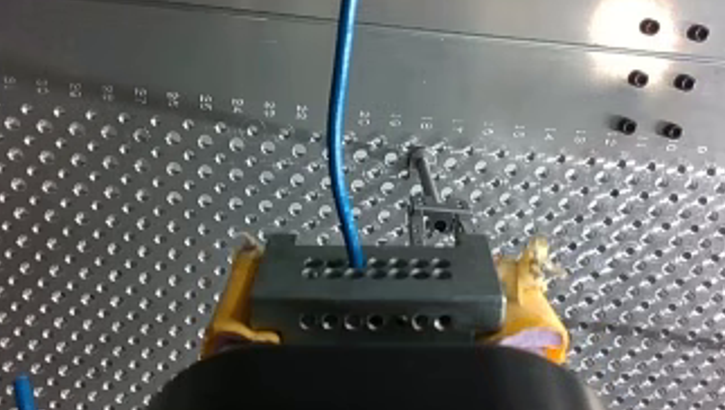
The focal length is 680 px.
What is the true 3D distance from the point at (212, 284) to the point at (712, 147)? Tell me briefly.
=> The estimated distance from the point at (712, 147) to the point at (212, 284) is 347 millimeters.
I want to know how far the point at (109, 93) is from the point at (408, 23). Tell me briefly.
=> The point at (408, 23) lies at a distance from the point at (109, 93) of about 190 millimeters.
Using depth, how far is the point at (206, 312) from the point at (618, 84)? Tell me briefly.
=> distance from the point at (206, 312) to the point at (618, 84) is roughly 316 millimeters
What's the z-distance of the point at (408, 23) from the camera? Tell me briefly.
=> Measured from the camera, the point at (408, 23) is 416 millimeters away.
